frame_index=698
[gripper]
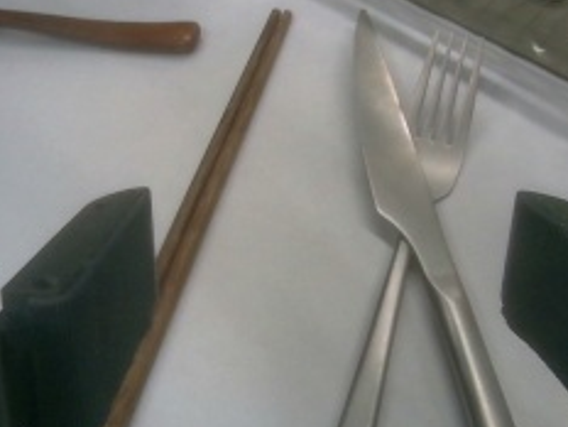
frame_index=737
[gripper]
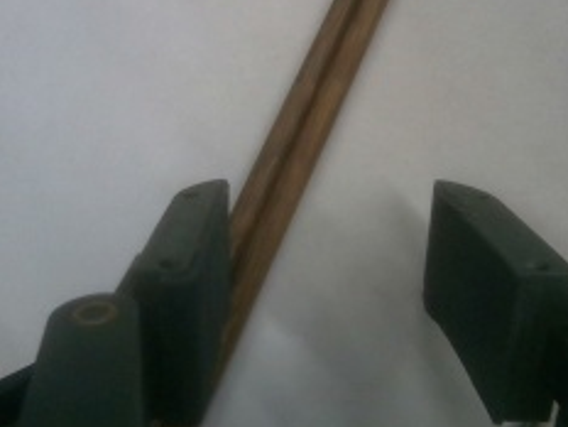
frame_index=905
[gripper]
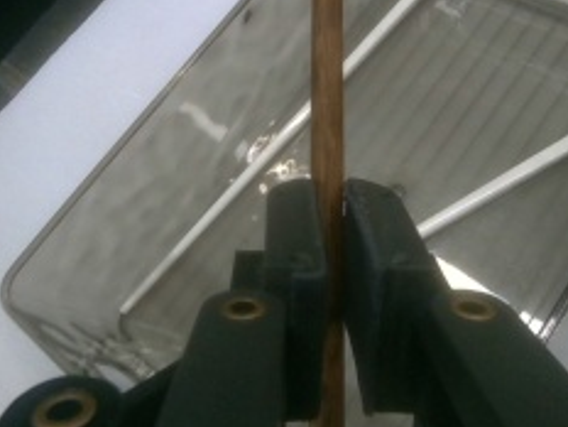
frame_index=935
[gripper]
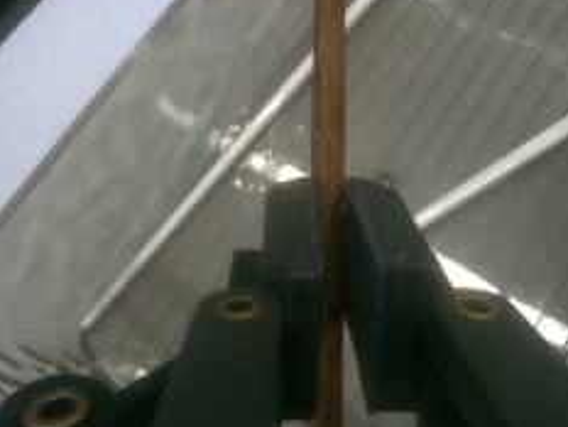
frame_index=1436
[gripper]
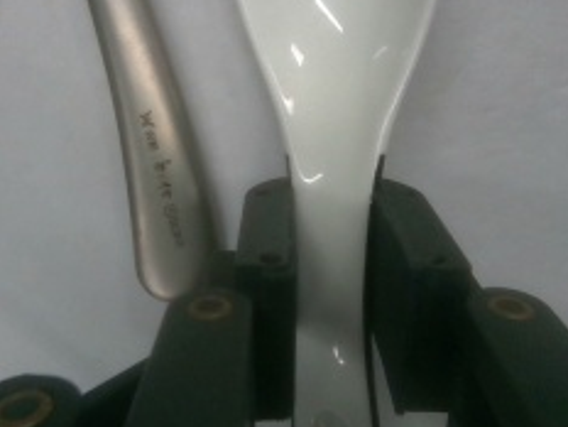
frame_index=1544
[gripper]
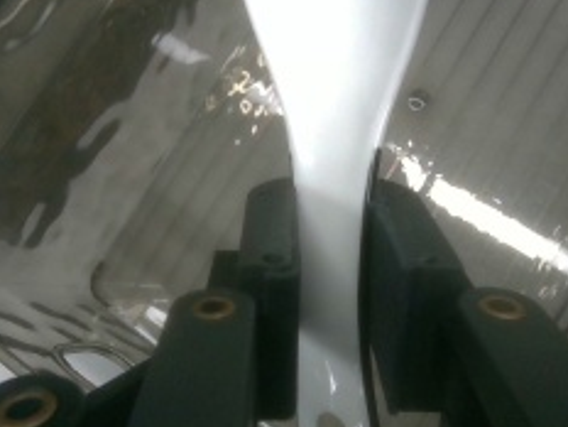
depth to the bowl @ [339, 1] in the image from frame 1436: 8.2 centimetres.
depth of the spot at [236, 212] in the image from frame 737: 12.0 centimetres.
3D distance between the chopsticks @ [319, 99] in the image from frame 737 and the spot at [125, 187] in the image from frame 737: 4.9 centimetres.
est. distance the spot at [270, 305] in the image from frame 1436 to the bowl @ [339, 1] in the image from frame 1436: 4.8 centimetres.
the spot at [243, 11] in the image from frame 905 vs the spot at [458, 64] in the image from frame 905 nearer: The spot at [243, 11] in the image from frame 905.
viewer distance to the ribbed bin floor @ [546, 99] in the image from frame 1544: 18.7 centimetres.
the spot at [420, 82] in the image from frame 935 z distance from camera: 22.9 centimetres.
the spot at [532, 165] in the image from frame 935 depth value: 20.7 centimetres.
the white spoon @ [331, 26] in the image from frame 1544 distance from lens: 7.9 centimetres.
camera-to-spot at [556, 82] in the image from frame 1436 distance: 10.8 centimetres.
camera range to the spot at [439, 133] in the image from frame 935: 22.0 centimetres.
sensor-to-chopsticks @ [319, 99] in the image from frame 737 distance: 12.1 centimetres.
